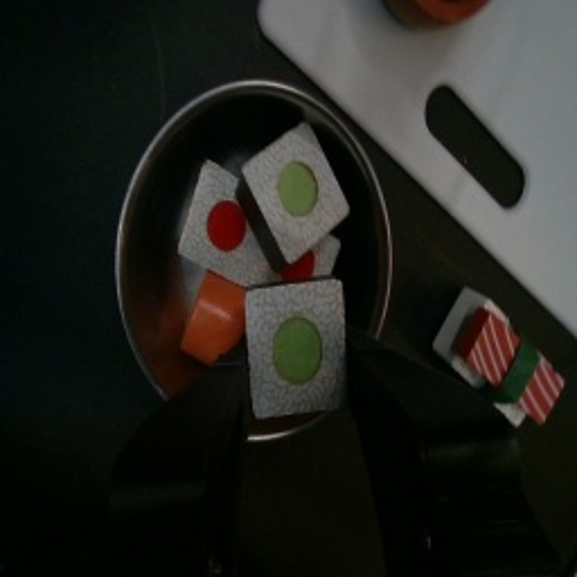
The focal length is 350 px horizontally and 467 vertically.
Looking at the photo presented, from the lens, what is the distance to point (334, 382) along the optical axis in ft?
0.411

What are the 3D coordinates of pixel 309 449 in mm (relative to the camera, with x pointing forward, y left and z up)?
(216, -13, -73)

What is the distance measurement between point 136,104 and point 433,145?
0.519 feet

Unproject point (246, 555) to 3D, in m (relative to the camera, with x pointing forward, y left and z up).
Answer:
(0.223, 0.027, -0.126)

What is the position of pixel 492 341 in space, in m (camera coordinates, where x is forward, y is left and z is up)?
(0.188, -0.109, -0.020)

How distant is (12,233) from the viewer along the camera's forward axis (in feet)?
0.561

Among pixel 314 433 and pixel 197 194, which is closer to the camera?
pixel 197 194

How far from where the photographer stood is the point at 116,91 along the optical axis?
0.167m

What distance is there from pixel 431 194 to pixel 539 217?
76mm

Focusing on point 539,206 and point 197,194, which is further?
point 539,206

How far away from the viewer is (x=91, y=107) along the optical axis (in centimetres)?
16.7

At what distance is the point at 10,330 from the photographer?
17.8 cm

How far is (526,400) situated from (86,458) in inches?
9.80

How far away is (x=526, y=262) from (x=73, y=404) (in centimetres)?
27.5

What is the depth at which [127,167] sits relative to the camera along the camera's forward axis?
17.3 centimetres

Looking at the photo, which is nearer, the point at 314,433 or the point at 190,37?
the point at 190,37

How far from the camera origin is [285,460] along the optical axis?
0.705 ft

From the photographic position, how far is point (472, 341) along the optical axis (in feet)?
0.617

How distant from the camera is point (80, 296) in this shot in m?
0.180

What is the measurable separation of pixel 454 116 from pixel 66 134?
7.98 inches

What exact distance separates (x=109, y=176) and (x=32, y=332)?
7.3 centimetres
